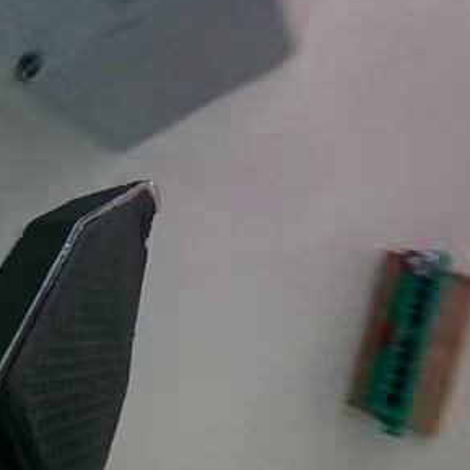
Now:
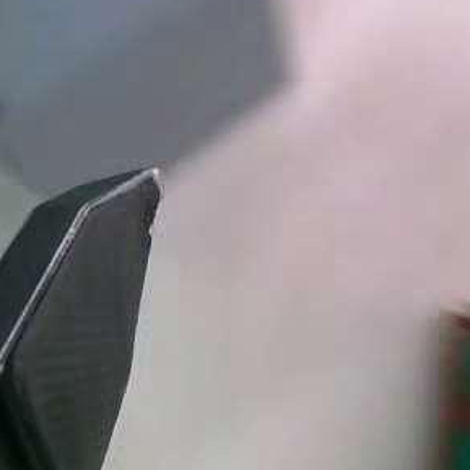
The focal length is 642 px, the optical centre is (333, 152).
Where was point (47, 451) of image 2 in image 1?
on the gripper
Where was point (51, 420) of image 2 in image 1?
on the gripper
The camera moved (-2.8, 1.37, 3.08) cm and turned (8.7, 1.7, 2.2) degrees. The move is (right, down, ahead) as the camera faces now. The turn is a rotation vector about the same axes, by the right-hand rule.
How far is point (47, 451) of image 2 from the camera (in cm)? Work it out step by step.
Match in image 1: it moves with the camera, so can't triangulate
Estimated depth ~ 6.2 cm
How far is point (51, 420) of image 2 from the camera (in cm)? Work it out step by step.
Match in image 1: it moves with the camera, so can't triangulate
Estimated depth ~ 6.2 cm
